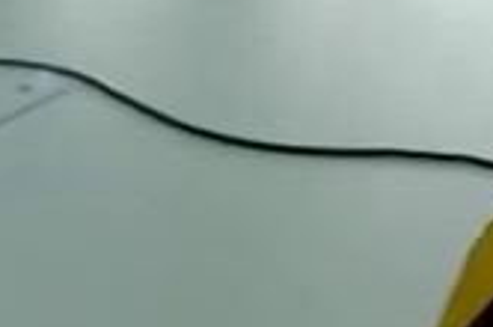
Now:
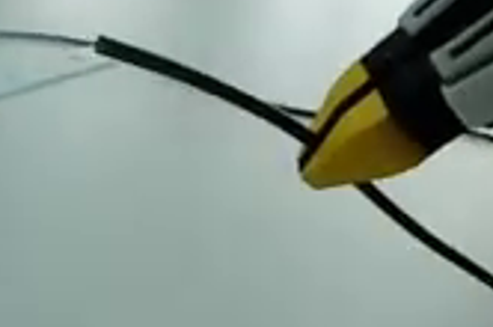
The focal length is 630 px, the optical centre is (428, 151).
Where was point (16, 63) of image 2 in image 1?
out of view
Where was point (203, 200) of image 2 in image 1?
[138, 283]
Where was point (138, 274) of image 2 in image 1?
out of view
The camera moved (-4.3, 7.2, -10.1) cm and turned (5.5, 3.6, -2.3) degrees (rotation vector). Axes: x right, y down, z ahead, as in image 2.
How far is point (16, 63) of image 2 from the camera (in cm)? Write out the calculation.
In image 1: out of view, so can't triangulate
Depth: about 56.0 cm
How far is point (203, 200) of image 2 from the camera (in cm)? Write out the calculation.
In image 1: (138, 283)
Lens distortion: too large to triangulate
Depth: about 44.0 cm
